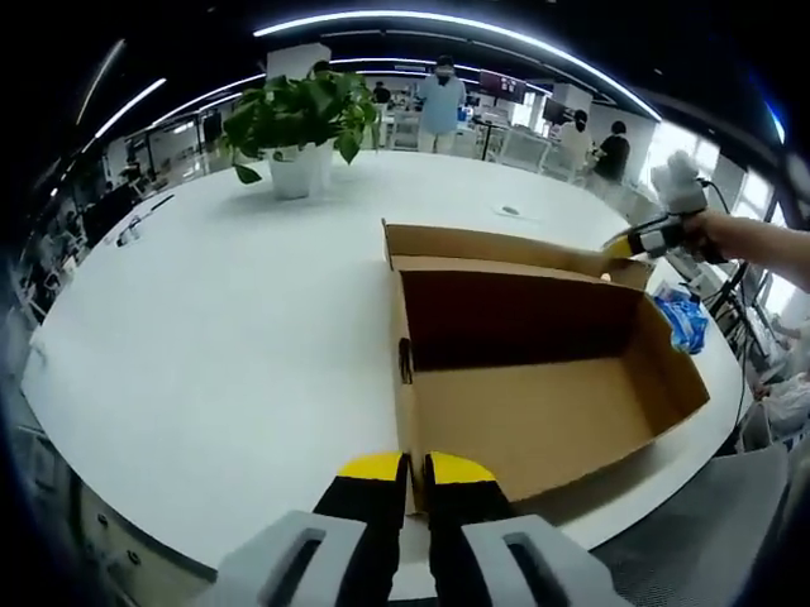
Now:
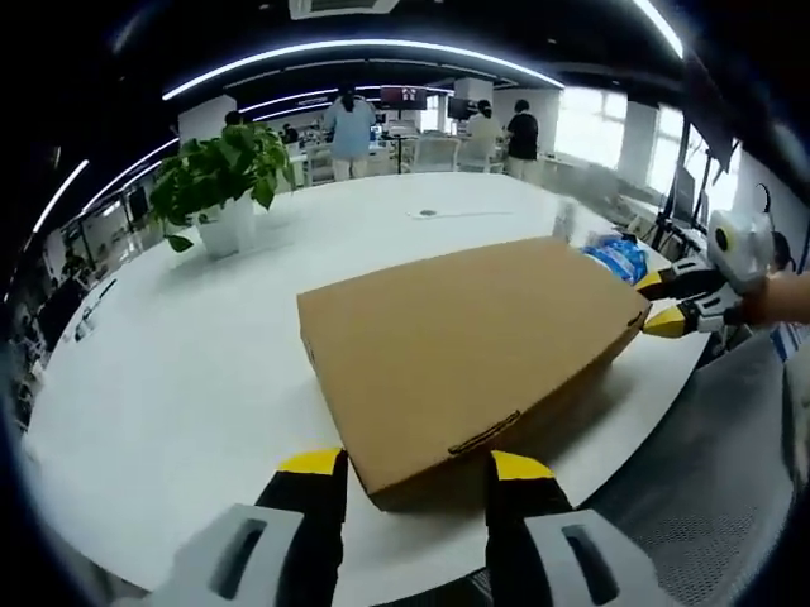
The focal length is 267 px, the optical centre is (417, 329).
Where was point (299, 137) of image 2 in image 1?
[390, 99]
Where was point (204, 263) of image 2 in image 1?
[269, 200]
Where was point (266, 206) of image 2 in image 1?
[347, 159]
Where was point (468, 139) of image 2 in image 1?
[558, 145]
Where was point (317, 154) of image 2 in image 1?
[404, 120]
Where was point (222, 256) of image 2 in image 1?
[289, 197]
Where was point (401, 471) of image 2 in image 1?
hidden
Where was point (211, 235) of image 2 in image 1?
[282, 174]
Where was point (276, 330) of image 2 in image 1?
[330, 291]
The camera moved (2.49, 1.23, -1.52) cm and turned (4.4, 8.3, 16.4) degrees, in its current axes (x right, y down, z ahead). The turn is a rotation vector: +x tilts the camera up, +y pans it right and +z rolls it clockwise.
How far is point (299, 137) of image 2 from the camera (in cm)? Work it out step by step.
In image 1: (390, 99)
Lens distortion: too large to triangulate
Depth ≈ 425.5 cm
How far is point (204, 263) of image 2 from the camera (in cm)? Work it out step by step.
In image 1: (269, 200)
Lens distortion: too large to triangulate
Depth ≈ 46.0 cm
